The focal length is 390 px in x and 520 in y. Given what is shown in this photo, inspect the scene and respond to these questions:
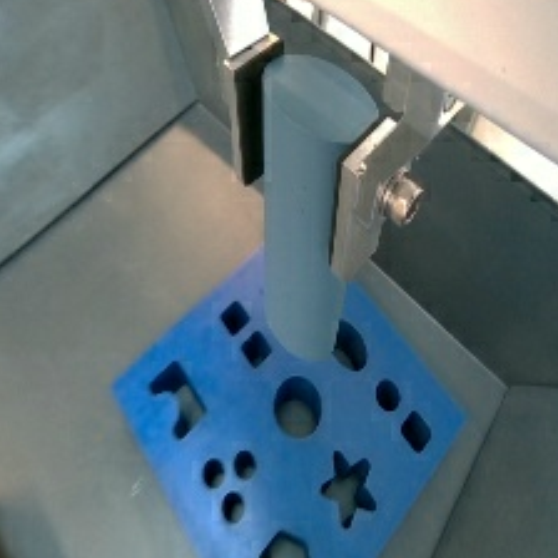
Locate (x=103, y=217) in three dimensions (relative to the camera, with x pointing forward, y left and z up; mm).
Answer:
(484, 218, 57)

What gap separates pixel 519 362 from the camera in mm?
391

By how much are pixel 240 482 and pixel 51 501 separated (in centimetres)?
18.4

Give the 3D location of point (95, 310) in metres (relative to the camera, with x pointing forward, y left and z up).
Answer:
(0.435, 0.204, -0.026)

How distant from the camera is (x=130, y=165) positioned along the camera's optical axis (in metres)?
0.52

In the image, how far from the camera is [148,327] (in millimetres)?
428

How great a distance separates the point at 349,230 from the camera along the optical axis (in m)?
0.12

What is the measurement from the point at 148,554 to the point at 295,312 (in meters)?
0.28

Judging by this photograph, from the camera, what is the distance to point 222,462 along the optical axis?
32.6cm

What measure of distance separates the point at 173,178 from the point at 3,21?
22.2 cm

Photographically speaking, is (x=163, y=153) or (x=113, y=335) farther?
(x=163, y=153)

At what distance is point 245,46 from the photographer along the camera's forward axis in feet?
0.42

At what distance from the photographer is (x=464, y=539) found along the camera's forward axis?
1.091ft

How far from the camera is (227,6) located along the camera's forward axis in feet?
0.40

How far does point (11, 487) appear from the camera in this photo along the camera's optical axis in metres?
0.36

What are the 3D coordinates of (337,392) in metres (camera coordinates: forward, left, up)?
(0.352, -0.053, -0.077)

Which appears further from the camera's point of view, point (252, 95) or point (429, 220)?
point (429, 220)

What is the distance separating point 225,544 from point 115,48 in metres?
0.47

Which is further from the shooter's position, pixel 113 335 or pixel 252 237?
pixel 252 237

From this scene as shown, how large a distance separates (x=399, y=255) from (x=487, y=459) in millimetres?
179

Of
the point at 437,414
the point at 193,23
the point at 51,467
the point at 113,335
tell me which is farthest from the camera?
the point at 193,23

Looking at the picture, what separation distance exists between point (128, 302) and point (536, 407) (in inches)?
17.02

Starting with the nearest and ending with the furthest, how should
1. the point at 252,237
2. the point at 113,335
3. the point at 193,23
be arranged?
the point at 113,335, the point at 252,237, the point at 193,23
